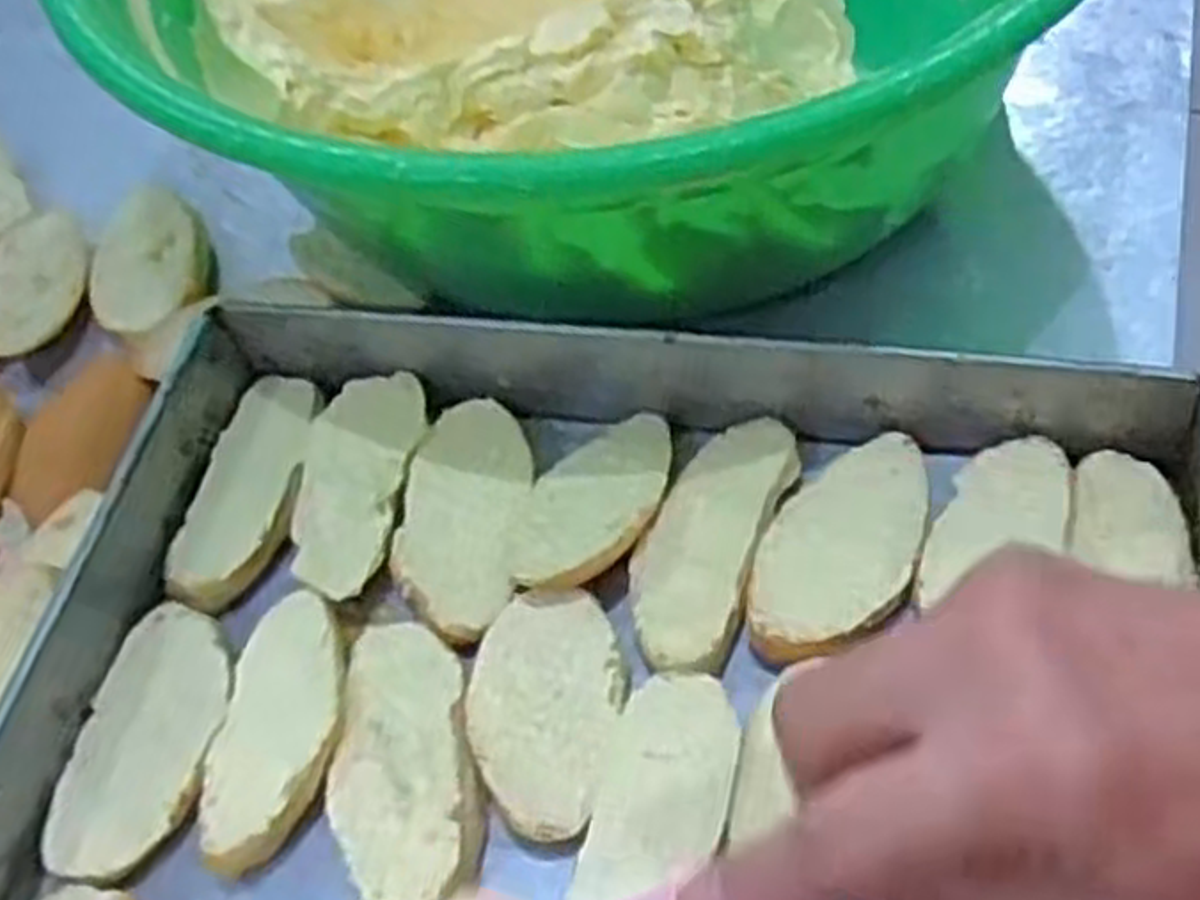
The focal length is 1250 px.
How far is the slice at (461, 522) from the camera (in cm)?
43.4
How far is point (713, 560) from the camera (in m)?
0.42
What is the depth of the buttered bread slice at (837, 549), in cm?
42.3
